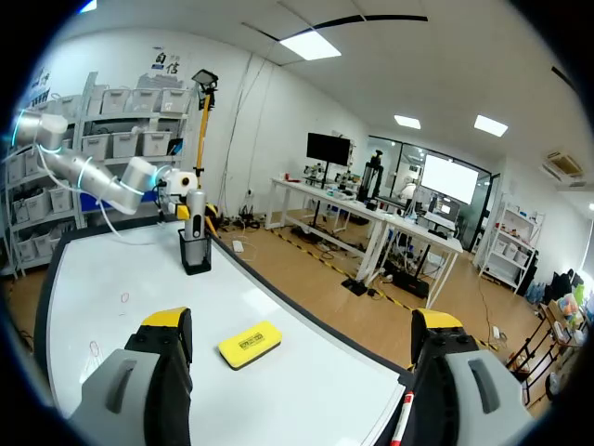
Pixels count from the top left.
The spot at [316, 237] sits 2.89 m from the camera.
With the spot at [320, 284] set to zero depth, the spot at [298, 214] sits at 2.06 m.
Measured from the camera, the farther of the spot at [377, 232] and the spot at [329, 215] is the spot at [329, 215].
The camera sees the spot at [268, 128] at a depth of 2.82 m.
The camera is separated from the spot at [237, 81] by 2.09 m.
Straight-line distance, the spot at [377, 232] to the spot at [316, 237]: 1.26 m.
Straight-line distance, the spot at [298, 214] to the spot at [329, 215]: 0.73 m.
